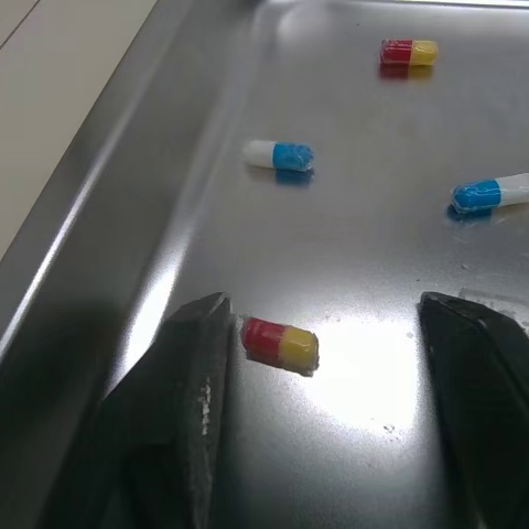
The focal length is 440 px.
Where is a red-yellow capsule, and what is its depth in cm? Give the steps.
Position in the image: (279, 344)
Edge pixels: (241, 333), (319, 357)
Span in the image = sqrt((319 - 241)^2 + (357 - 333)^2) = 82 px
True span ≈ 1.9 cm
Depth = focal length * true span / span in the image = 440 * 1.9 / 82 = 10.2 cm
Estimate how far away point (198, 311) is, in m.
0.097
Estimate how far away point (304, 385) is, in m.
0.101
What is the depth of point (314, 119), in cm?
14.4
